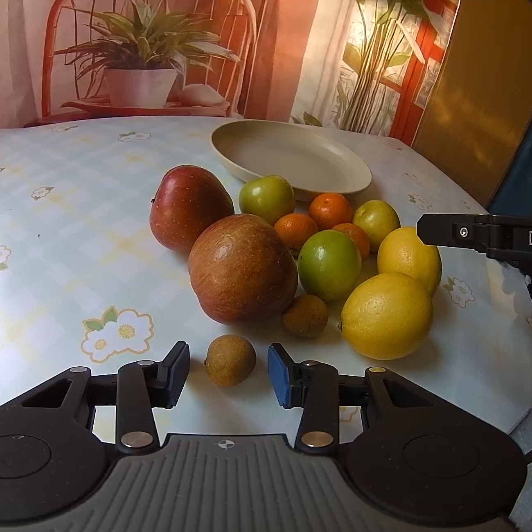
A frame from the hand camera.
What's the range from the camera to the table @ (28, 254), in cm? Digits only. 20.3
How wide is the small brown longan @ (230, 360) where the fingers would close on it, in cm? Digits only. 2.4
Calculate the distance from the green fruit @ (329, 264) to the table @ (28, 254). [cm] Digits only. 21.8
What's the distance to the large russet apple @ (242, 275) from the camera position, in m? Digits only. 0.139
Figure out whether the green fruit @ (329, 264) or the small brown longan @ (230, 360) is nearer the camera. small brown longan
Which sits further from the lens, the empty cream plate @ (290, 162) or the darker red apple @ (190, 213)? empty cream plate
